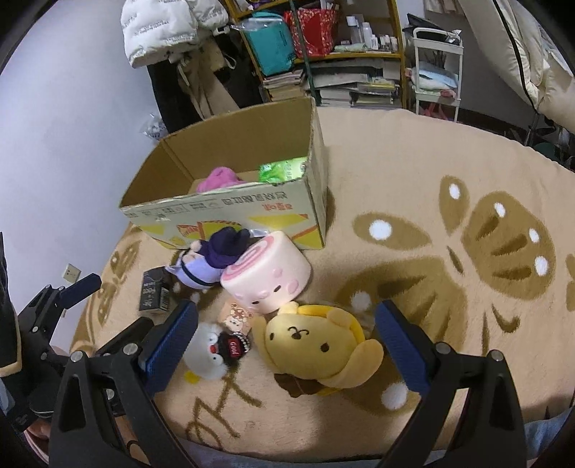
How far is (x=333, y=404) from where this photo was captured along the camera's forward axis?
0.537 feet

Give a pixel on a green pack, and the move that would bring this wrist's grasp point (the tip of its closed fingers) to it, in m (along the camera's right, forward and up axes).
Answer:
(281, 169), offset (-0.007, 0.145, 0.125)

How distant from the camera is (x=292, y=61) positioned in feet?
2.54

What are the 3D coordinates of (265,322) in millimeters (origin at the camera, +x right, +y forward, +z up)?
(-19, 197, -77)

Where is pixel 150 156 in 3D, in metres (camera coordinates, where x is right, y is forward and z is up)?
(-0.205, 0.272, 0.124)

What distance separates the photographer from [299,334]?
16.2 cm

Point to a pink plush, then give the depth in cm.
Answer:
[219,178], 28.8 cm

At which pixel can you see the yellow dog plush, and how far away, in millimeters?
(316, 346), 152 millimeters

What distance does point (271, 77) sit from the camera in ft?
2.82

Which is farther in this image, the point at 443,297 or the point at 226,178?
the point at 226,178

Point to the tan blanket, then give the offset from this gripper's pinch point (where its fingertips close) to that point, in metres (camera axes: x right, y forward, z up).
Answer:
(413,173), offset (0.177, 0.136, 0.129)

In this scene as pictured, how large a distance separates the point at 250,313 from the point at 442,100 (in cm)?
95.3

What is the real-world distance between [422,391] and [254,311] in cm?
17.7

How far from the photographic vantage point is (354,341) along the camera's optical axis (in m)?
0.15

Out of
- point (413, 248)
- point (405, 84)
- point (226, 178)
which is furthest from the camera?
point (405, 84)

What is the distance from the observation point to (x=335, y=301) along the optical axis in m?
0.21

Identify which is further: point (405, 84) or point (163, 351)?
point (405, 84)

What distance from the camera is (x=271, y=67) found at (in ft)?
2.63

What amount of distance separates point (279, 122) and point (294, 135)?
0.092ft

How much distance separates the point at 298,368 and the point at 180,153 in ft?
1.13

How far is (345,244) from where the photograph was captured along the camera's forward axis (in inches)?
9.56
